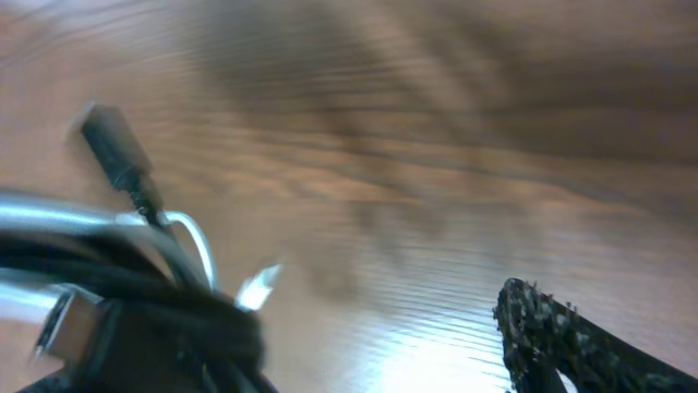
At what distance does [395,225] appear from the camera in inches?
8.53

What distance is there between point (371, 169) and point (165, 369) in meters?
0.16

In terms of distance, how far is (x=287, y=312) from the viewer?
251 mm

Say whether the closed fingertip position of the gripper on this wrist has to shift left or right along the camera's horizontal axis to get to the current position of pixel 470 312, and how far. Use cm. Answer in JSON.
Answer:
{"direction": "right", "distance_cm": 6.8}

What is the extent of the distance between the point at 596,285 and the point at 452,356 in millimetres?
80

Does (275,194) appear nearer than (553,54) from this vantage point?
No

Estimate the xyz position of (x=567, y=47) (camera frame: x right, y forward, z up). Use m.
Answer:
(0.114, 0.179, 0.075)

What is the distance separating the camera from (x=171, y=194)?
13.01 inches

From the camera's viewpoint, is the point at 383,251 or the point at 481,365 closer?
the point at 481,365

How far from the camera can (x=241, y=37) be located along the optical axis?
303mm

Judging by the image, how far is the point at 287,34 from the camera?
27.7 centimetres

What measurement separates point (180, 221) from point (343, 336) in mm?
188

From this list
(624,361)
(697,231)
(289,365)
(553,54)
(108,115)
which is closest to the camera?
(624,361)

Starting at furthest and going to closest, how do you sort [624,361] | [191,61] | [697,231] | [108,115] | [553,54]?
[108,115] → [191,61] → [553,54] → [697,231] → [624,361]

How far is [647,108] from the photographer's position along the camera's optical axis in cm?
16.1

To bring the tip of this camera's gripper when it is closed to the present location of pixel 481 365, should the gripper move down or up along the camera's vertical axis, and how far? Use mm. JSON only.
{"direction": "down", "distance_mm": 55}

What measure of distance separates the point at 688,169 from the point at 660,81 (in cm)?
4.2

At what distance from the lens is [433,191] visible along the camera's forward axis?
0.21 metres

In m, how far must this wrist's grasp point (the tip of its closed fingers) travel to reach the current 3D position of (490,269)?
0.12

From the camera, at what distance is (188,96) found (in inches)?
13.12

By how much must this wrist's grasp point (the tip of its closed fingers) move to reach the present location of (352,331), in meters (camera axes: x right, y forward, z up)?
(0.005, 0.129, -0.052)

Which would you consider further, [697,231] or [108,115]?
[108,115]

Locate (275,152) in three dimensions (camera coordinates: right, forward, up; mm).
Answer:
(-54, 271, 33)

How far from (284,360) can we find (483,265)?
0.502 feet

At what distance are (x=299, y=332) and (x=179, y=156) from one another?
7.86 inches

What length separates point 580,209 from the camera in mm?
170

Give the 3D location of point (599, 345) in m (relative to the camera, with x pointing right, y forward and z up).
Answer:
(0.053, 0.073, -0.031)
